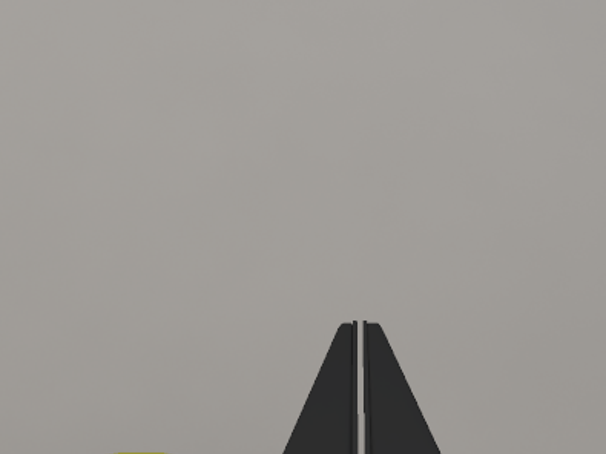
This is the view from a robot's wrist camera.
Input: How far off is the spot at pixel (306,144) from whoever took this picture, in inches? Leave out the unit.
Output: 6.9
Input: Checking: how far is the spot at pixel (46,217) from my camera right now, in inches? Leave out the unit.
Output: 6.9
Input: How far off is the spot at pixel (522,267) from the spot at pixel (289,200), in inches? Leave out the unit.
Output: 2.5
